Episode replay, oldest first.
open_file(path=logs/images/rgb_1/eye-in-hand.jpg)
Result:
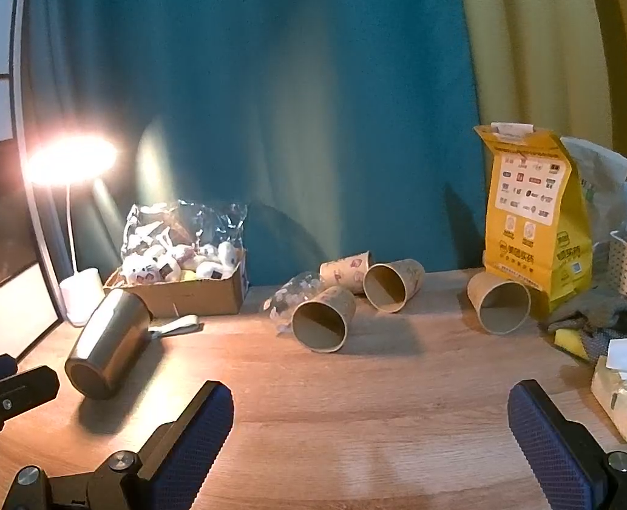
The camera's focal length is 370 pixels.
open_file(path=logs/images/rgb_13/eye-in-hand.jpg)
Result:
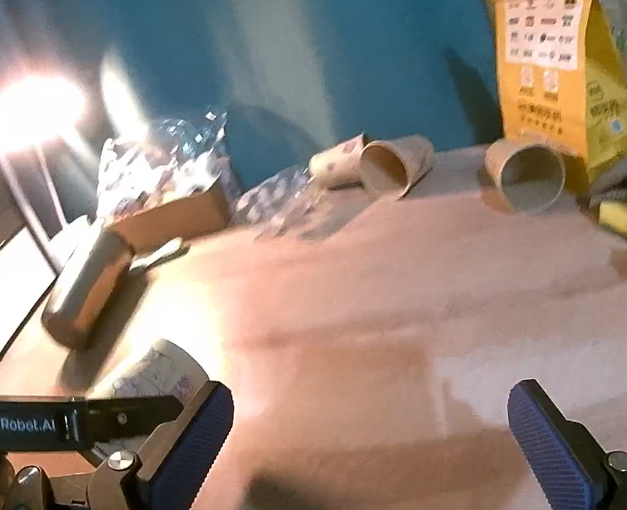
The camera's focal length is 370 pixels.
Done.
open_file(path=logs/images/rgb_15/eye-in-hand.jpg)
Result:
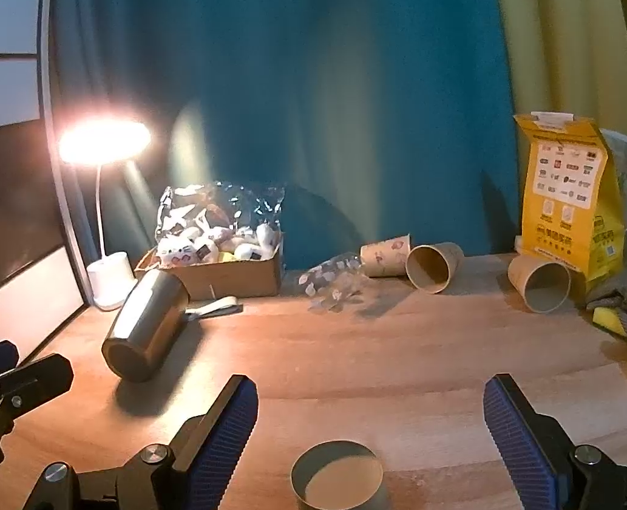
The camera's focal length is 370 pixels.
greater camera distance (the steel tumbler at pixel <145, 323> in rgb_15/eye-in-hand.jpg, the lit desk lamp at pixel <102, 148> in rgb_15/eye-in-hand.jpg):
The lit desk lamp.
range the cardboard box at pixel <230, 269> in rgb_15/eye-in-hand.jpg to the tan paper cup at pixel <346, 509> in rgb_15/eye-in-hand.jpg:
0.46 meters.
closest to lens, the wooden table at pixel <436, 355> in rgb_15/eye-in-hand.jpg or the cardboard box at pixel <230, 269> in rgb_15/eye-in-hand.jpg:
The wooden table.
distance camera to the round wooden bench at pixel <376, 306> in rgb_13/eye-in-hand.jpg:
0.30 meters.
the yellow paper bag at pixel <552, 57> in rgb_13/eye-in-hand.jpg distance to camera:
0.27 meters.
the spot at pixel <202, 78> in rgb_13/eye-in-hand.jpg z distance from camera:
0.52 meters.
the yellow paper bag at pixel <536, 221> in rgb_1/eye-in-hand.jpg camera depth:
0.40 meters.
